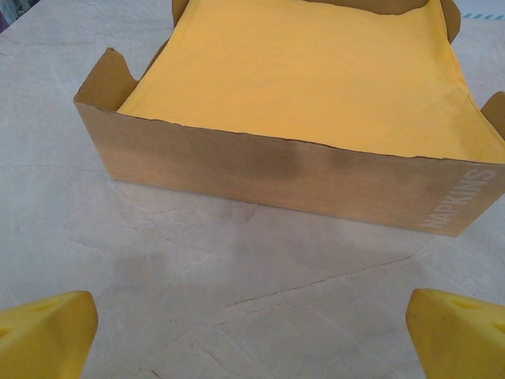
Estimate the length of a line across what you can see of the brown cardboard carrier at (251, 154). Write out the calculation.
Physical size ≈ 20.5 cm
Edges: (74, 102), (473, 220)
Size in the image = √((473 - 74)² + (220 - 102)²) = 416 px
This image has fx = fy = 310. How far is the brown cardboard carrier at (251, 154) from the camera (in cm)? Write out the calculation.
Depth = focal length × physical size / size in the image = 310 × 20.5 / 416 = 15.3 cm
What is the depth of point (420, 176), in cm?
14.0
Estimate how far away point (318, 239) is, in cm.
16.8
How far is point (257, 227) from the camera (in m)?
0.171
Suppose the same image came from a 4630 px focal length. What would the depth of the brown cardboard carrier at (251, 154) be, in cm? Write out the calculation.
Depth = focal length × physical size / size in the image = 4630 × 20.5 / 416 = 228.2 cm
